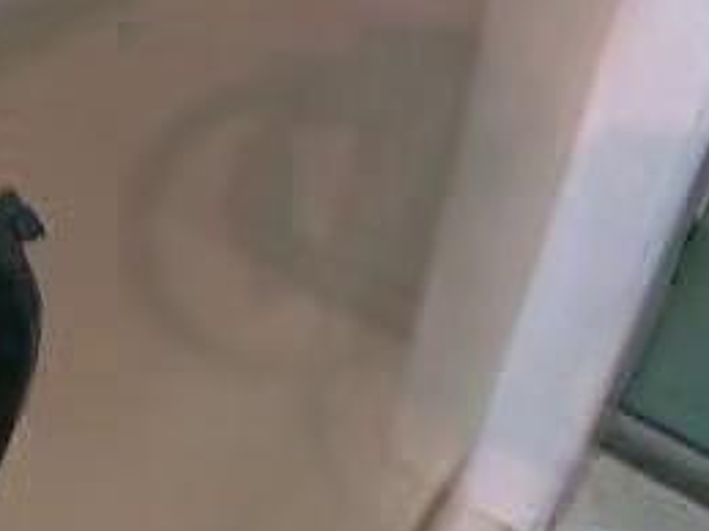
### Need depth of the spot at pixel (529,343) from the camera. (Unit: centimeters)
89.3 cm

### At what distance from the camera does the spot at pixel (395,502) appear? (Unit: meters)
0.823 m

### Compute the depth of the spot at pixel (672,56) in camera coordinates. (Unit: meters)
0.732 m

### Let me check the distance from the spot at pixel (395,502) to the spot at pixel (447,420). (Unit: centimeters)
7.0 cm

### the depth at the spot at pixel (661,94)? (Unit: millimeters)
749 mm

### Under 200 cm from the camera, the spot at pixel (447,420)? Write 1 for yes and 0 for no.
1

